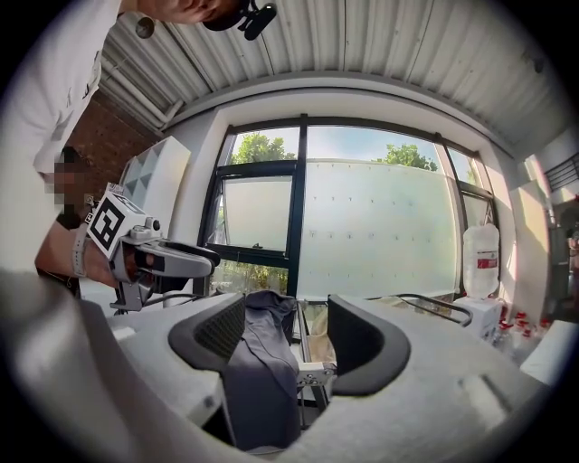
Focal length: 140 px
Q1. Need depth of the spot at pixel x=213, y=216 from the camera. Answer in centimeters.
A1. Approximately 129.5 centimeters.

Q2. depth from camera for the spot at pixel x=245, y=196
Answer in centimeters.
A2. Approximately 133.8 centimeters.

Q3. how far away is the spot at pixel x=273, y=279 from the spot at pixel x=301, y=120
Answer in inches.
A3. Approximately 63.2 inches.

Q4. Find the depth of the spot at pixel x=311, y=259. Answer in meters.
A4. Approximately 1.068 meters.

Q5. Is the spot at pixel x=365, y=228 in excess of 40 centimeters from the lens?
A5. Yep.

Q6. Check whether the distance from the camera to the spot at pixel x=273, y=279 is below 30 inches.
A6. Nope.

